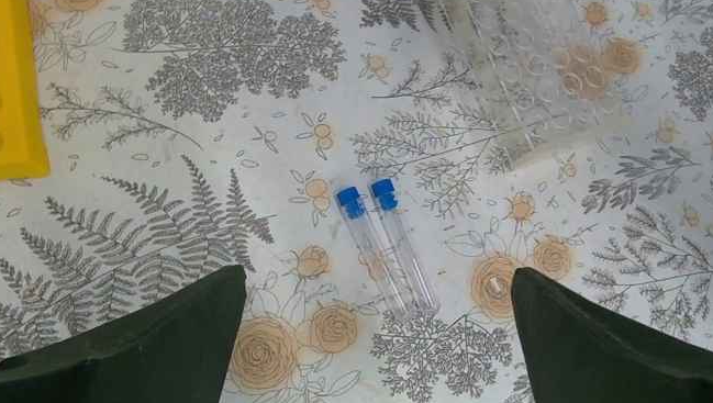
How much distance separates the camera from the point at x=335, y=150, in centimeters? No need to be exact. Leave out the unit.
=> 29
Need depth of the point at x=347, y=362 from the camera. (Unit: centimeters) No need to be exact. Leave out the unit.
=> 26
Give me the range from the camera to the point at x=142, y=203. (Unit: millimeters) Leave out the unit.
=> 267
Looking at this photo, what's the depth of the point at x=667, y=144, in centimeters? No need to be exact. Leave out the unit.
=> 33
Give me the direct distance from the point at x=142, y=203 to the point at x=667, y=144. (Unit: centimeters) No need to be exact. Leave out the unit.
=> 36
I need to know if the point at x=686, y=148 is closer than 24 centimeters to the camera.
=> no
